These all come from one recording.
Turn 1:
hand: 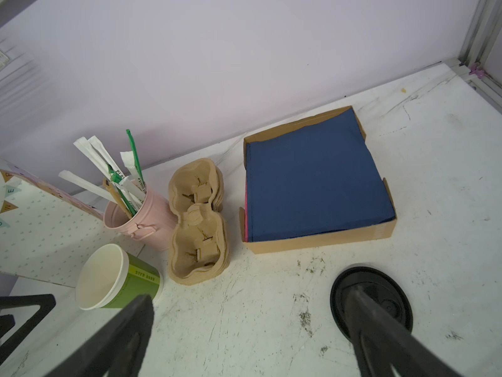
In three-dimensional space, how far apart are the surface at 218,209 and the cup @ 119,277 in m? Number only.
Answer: 0.17
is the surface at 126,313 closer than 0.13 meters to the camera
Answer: yes
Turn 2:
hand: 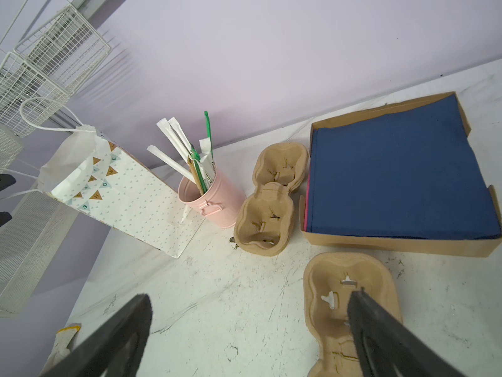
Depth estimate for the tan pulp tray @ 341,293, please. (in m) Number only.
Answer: 0.30
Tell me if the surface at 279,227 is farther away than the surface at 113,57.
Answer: no
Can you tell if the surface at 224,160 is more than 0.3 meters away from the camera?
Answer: yes
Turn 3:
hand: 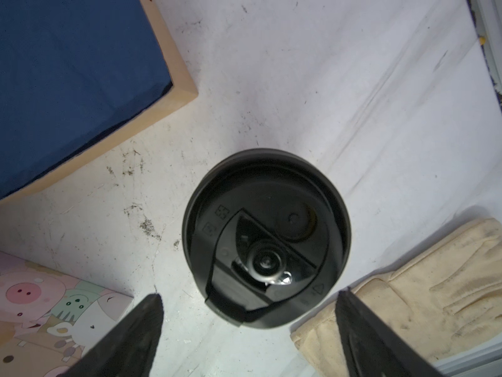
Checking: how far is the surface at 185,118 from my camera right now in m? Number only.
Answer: 0.20
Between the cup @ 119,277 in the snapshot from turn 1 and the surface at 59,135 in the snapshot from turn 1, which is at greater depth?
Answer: surface at 59,135 in the snapshot from turn 1
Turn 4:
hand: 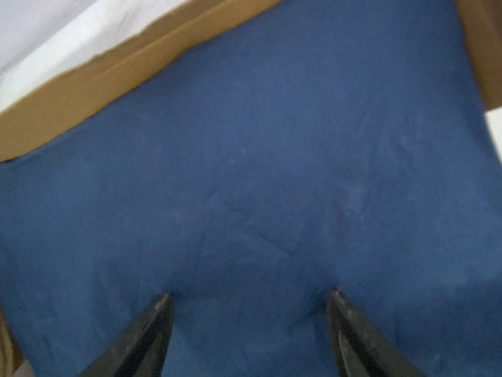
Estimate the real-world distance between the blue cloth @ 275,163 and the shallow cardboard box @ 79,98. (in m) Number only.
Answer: 0.08
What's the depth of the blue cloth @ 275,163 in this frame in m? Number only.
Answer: 0.08
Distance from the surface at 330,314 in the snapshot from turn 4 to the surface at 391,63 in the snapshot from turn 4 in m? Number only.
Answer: 0.09
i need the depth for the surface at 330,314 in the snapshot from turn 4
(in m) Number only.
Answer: 0.08
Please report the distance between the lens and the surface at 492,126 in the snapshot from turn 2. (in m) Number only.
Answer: 0.31
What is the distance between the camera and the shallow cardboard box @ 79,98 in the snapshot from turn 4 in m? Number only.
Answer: 0.08
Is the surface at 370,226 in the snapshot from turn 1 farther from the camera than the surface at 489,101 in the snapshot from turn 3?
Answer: yes
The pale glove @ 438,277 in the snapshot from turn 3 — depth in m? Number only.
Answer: 0.22
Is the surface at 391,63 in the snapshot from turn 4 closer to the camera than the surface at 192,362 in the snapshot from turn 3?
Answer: yes
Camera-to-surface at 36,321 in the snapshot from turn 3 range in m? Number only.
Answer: 0.20
